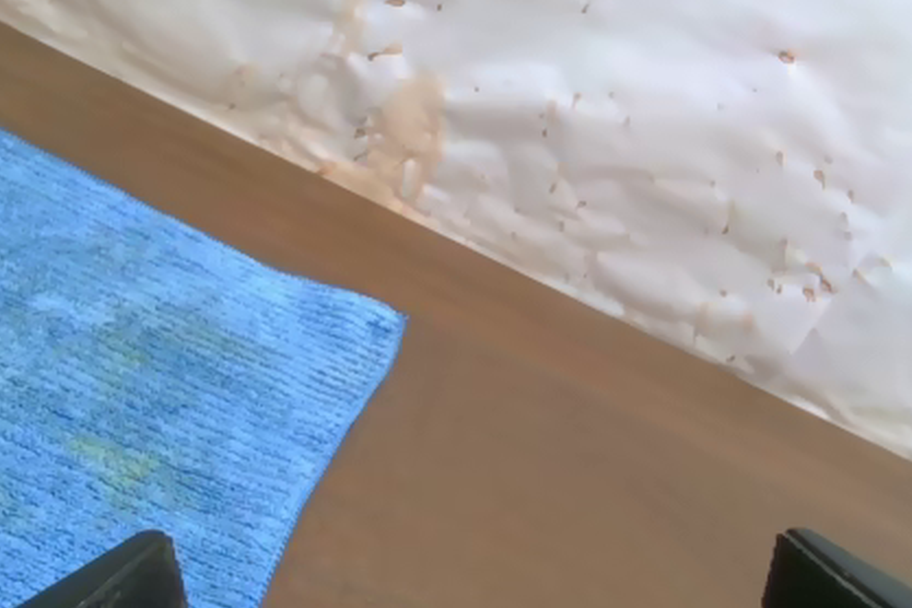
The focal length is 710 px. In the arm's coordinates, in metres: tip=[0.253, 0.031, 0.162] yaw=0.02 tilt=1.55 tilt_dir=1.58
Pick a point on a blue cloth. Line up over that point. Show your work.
Blue cloth: pixel (16, 399)
Spot straight below the gripper: below the picture
Error right in the picture ~ -0.141 m
Error up in the picture ~ 0.164 m
Picture right, in the arm's axes = (cos(yaw), sin(yaw)) = (cos(0.02), sin(0.02)) = (1.000, 0.020)
Picture up, in the arm's axes = (-sin(yaw), cos(yaw)) = (-0.020, 1.000)
Move = error right * picture right + error up * picture up = -0.141 * (1.000, 0.020) + 0.164 * (-0.020, 1.000) = (-0.144, 0.161) m
Target = tip + move = (0.253, 0.031) + (-0.144, 0.161) = (0.109, 0.192) m
Distance to move = sqrt((-0.144)**2 + 0.161**2) = 0.216 m
Lined up before moving (within 0.02 m)? 0.216 >= 0.02, so no
